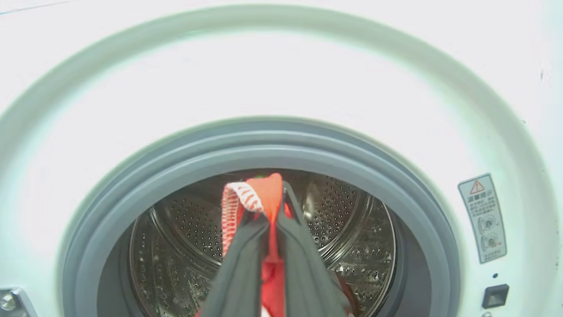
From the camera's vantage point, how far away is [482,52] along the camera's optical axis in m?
0.133

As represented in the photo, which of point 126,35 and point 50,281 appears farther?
point 50,281

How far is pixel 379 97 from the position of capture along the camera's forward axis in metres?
0.150

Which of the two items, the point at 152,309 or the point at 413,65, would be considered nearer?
the point at 413,65

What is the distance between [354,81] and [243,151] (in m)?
0.080

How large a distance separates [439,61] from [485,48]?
22mm

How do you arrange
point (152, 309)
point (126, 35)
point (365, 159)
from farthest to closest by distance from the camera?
point (152, 309) → point (365, 159) → point (126, 35)

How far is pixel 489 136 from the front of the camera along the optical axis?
161 mm

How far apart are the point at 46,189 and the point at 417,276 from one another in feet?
0.997

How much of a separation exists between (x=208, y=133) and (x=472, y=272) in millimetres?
237

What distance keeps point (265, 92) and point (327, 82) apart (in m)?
0.038

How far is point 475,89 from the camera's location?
0.486 feet

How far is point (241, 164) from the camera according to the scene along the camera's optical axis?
15.5 cm

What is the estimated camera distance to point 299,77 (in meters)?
0.143

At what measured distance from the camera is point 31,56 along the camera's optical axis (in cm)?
11.7

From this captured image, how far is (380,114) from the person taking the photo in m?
0.153

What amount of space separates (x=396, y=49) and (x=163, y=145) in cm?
15.2

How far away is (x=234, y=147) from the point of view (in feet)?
0.503

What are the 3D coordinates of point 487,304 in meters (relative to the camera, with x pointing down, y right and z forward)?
(0.128, 0.182, 0.201)

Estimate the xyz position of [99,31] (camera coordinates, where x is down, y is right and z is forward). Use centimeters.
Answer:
(-6.7, -9.6, 12.0)

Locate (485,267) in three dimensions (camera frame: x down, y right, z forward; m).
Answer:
(0.090, 0.169, 0.192)

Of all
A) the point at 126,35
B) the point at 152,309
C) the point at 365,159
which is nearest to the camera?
the point at 126,35

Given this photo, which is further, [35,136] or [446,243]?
[446,243]
